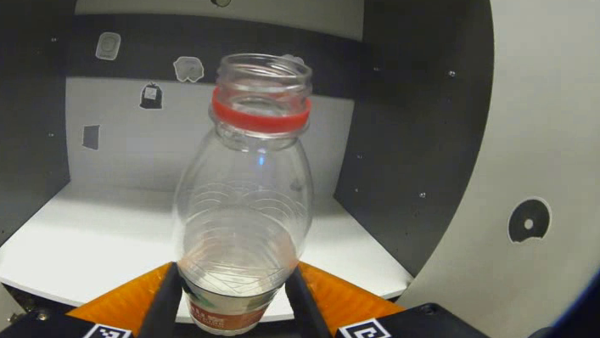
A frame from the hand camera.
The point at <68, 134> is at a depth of 324 mm.
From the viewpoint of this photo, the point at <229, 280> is 117 mm away.
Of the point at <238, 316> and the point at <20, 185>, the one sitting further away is the point at <20, 185>.
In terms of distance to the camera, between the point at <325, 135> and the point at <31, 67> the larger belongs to the point at <325, 135>.
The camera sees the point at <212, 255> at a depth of 111 mm.
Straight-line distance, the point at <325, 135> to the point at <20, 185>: 487 mm.
